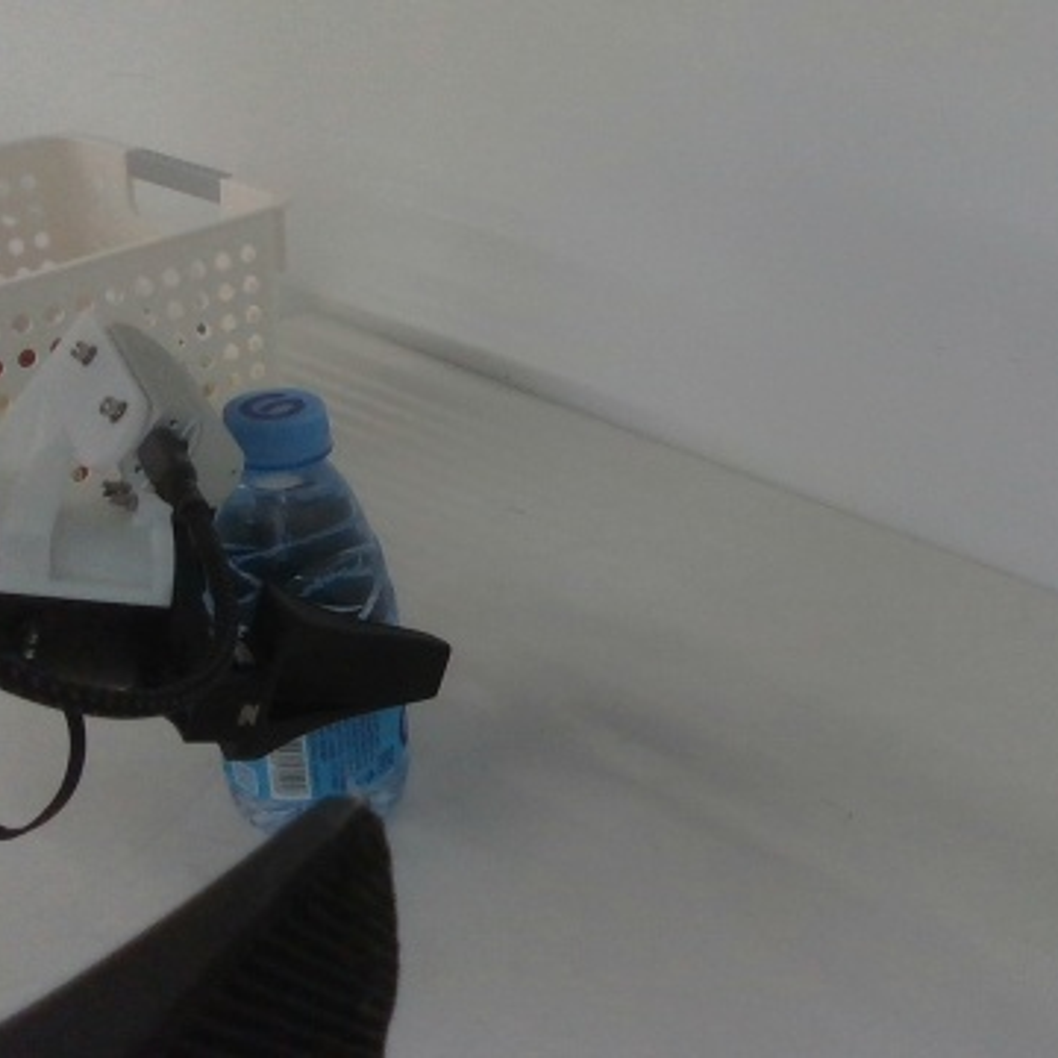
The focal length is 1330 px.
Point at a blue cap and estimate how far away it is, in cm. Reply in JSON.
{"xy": [271, 415], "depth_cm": 41.5}
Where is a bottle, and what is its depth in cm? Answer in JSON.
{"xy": [292, 524], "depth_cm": 42.5}
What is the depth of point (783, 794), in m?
0.530
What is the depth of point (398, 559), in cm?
65.9
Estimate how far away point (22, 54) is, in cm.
98.4
